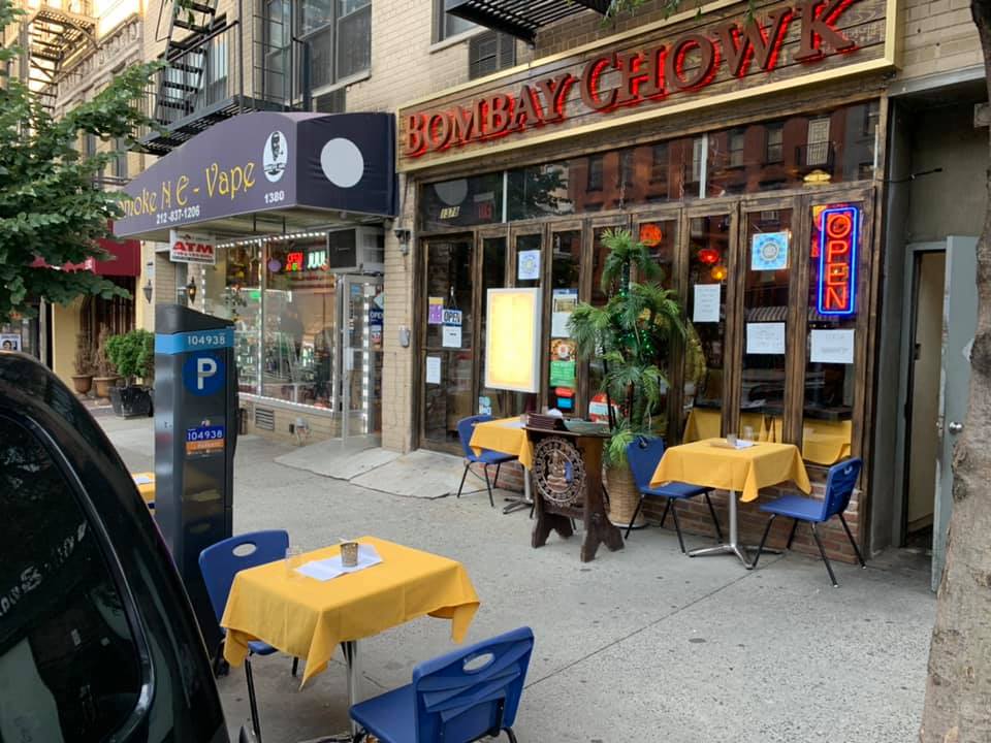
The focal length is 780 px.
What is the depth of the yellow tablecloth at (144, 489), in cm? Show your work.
Opposite edges: (148, 472), (149, 509)
Physical size ≈ 24.0 cm
Size in pixels = √((149 − 148)² + (509 − 472)²) = 37 px
Depth = focal length × physical size ÷ size in pixels = 780 × 24.0 ÷ 37 = 505.9 cm
